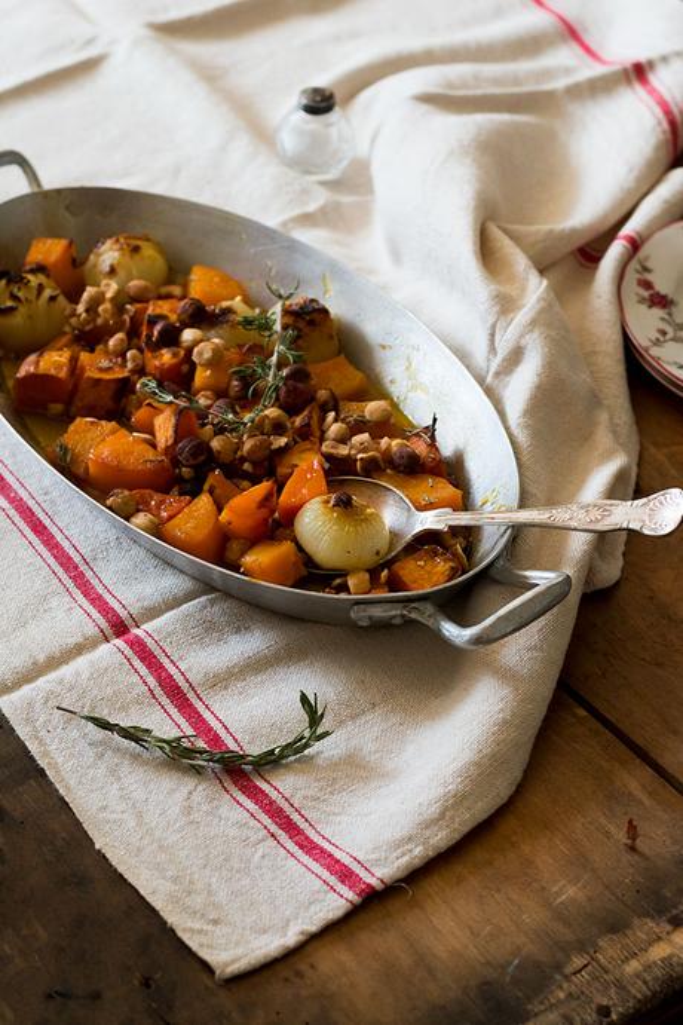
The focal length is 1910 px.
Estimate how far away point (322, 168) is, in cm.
110.6
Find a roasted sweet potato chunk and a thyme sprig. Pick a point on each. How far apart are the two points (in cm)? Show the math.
Roasted sweet potato chunk: pixel (48, 378), depth: about 91.3 cm
Thyme sprig: pixel (217, 756), depth: about 79.1 cm
Difference across the image: about 18.7 cm
Depth difference = 91.3 - 79.1 = 12.2 cm
Straight-line distance = sqrt(difference across the image^2 + depth difference^2) = sqrt(18.7^2 + 12.2^2) = 22.3 cm
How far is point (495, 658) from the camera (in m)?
0.83
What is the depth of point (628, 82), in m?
1.15
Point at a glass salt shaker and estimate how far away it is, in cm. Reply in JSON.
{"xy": [315, 135], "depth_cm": 109.4}
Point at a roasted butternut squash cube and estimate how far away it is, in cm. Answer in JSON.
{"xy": [128, 465], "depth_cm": 87.6}
